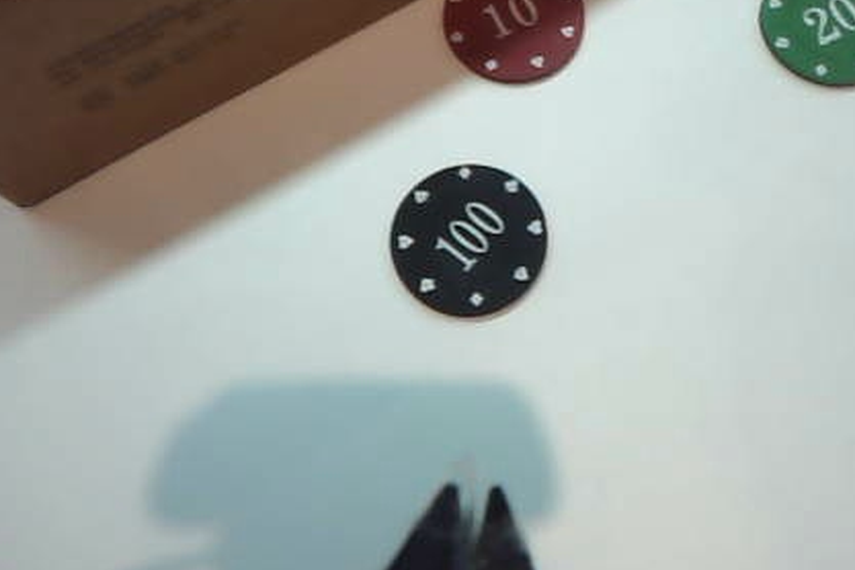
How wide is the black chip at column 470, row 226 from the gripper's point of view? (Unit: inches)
1.5 in
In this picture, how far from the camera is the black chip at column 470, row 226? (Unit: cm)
22.8 cm
